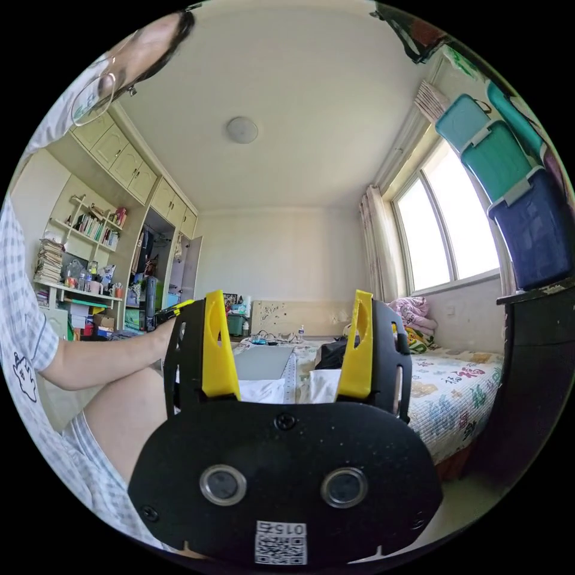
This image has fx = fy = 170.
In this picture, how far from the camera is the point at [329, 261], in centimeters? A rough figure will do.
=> About 420 centimeters from the camera.
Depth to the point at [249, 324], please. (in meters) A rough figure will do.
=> About 3.96 meters.
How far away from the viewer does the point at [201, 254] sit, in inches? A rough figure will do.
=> Somewhere near 172 inches.
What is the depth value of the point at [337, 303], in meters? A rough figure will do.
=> The camera is 4.02 meters from the point at [337, 303].
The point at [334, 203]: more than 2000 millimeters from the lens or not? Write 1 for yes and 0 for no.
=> 1
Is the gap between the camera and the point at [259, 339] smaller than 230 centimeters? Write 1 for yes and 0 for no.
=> 0
